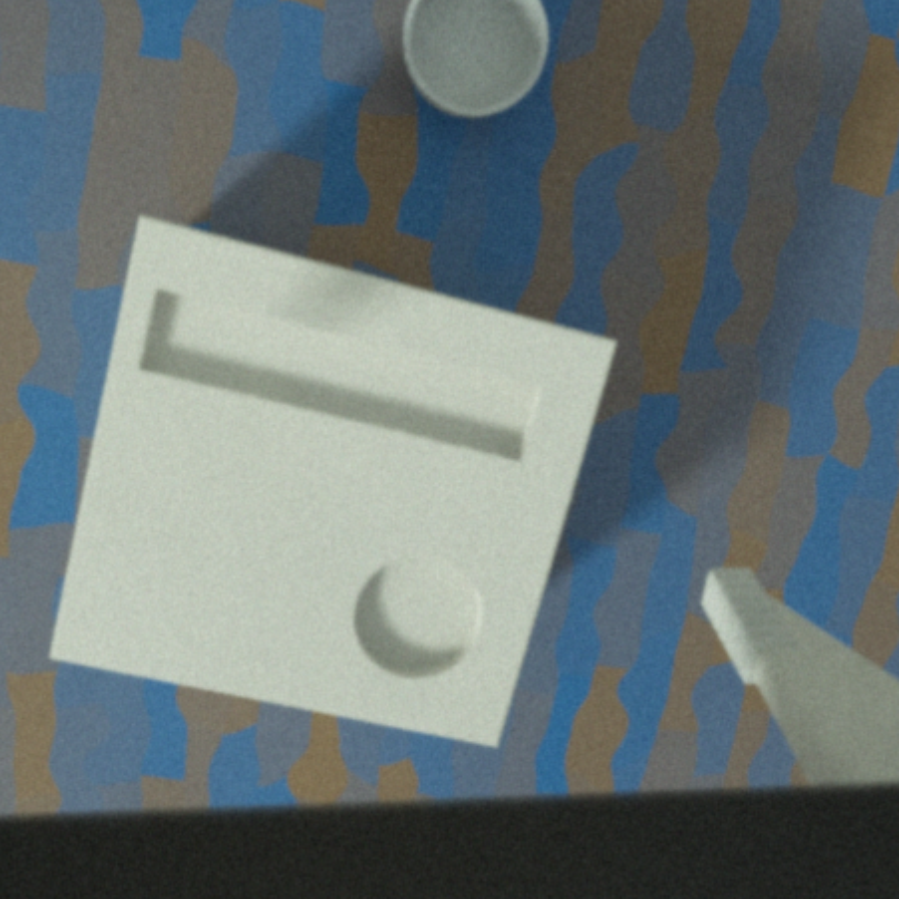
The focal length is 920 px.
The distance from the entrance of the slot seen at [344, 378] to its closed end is 3 mm.
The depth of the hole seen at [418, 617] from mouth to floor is 3 mm.
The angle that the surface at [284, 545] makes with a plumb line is 90 deg.
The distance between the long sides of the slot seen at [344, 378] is 15 mm.
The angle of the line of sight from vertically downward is 13 deg.
